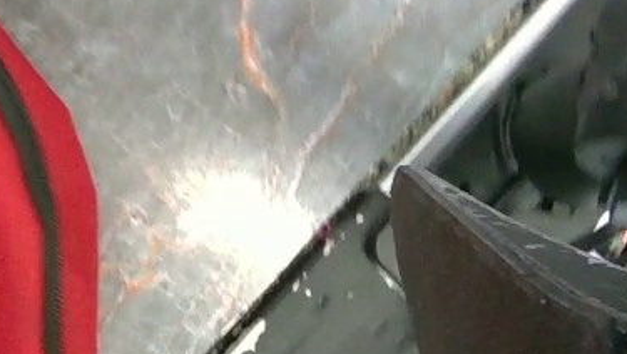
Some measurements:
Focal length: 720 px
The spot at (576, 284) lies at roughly 95 millimetres from the camera.
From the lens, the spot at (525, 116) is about 329 millimetres away.
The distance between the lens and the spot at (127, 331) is 299 millimetres.
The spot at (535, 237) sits 113 millimetres from the camera.
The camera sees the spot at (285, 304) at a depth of 318 millimetres.
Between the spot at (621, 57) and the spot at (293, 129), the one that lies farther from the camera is the spot at (293, 129).
